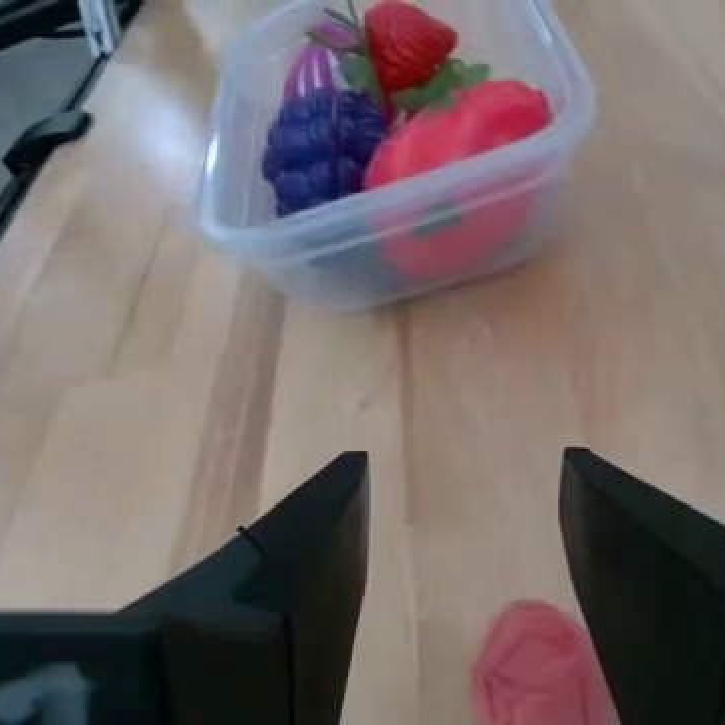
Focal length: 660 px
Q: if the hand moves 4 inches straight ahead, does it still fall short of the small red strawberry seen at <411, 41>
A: yes
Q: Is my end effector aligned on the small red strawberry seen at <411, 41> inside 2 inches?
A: no
